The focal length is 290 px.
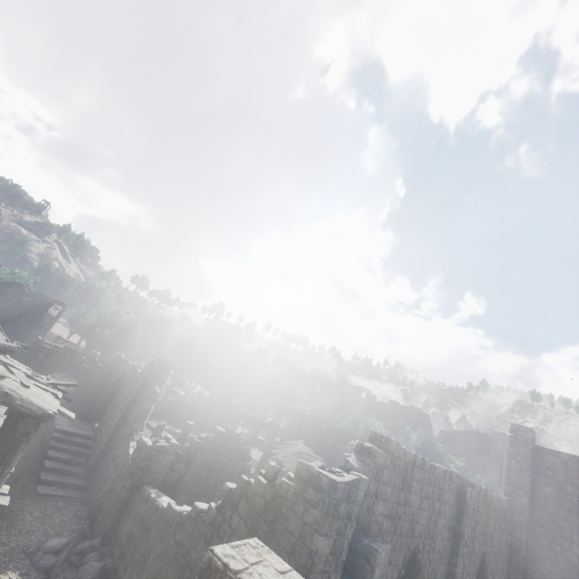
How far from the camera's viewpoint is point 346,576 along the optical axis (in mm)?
7145

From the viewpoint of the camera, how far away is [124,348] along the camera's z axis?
34.6m

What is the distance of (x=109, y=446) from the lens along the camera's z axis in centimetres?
1678

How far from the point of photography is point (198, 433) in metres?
32.9

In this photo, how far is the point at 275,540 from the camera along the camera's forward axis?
7047 mm

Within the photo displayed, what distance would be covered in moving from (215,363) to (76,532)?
147 feet

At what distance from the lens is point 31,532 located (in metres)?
11.7

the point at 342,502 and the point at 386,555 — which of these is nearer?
the point at 342,502

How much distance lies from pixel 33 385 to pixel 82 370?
14.5 metres

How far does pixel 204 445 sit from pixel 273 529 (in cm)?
888

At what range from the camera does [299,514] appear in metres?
6.97

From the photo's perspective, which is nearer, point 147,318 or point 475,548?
point 475,548

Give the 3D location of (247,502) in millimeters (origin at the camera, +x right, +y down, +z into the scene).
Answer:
(-1245, 6307, 8570)

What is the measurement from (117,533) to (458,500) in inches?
567

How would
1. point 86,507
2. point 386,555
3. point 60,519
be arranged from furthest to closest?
point 86,507
point 60,519
point 386,555

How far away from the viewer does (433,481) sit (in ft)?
35.8

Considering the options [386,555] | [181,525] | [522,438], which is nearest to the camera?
[386,555]

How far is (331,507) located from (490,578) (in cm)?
1626

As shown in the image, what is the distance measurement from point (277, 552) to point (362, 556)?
229 centimetres

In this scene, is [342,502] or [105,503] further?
[105,503]

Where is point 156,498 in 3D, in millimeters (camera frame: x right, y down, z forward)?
(-5369, 8447, 11727)

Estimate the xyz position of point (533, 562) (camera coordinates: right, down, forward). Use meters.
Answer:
(14.32, 16.02, 17.00)

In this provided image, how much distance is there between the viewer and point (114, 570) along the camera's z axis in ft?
35.6
